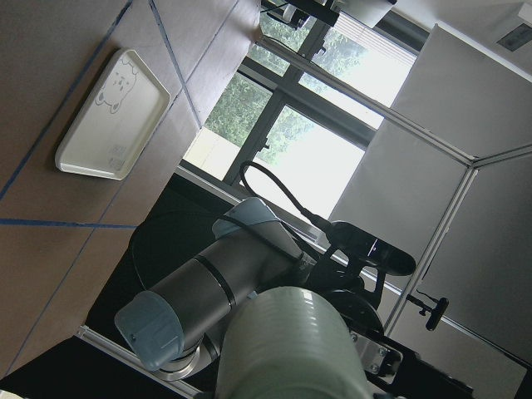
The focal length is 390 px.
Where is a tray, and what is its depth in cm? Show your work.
Location: (104, 141)
Opposite edges: (85, 174), (148, 67)
Size in the image = sqrt((148 - 85)^2 + (174 - 67)^2) = 124 px
Physical size: about 22.4 cm
Distance from the camera = focal length * physical size / size in the image = 390 * 22.4 / 124 = 70.5 cm
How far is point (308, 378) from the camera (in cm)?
13.7
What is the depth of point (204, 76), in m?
1.073
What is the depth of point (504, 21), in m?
2.312
